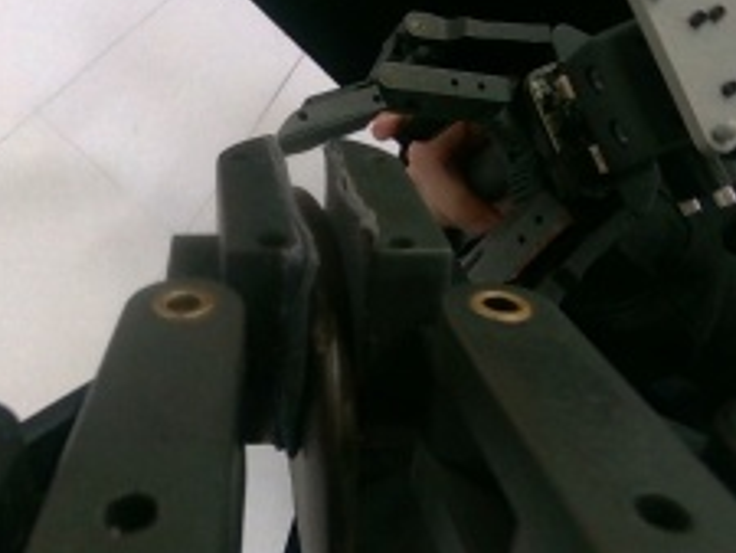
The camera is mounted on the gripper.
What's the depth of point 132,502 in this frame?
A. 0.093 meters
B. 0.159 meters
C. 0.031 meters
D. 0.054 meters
D.
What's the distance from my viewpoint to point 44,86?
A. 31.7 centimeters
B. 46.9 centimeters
A.
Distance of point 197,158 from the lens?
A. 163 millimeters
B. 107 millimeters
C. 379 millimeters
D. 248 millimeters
C.
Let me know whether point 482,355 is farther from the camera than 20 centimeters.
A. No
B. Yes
A.
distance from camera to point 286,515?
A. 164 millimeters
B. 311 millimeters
B.
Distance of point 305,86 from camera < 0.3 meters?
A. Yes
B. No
B.
